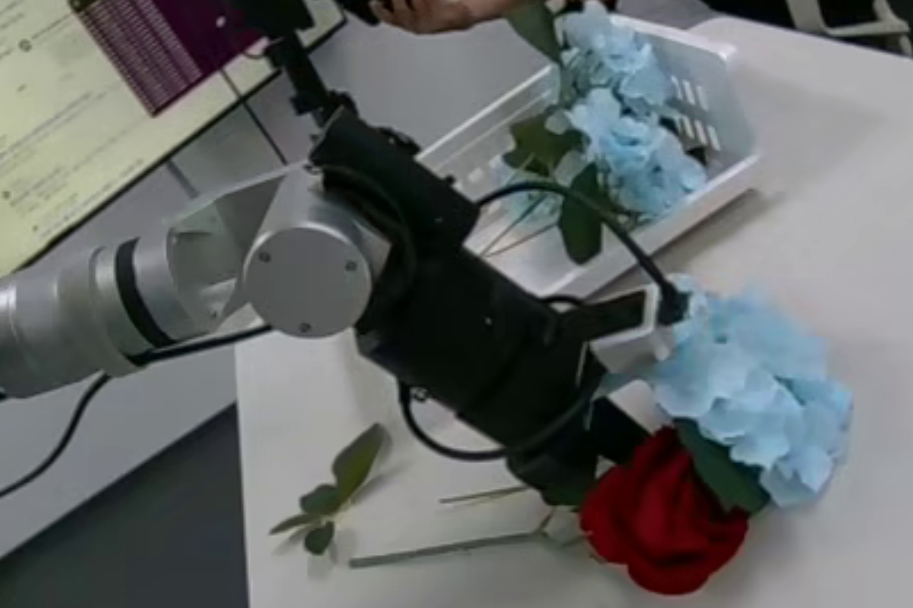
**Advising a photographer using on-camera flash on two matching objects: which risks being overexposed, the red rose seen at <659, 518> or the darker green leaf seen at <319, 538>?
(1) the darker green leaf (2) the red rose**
2

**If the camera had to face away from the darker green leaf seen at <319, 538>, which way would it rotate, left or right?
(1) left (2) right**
2

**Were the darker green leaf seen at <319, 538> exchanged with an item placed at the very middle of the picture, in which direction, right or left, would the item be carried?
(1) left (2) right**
1

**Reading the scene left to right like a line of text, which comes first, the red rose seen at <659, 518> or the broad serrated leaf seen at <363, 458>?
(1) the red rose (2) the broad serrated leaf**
2

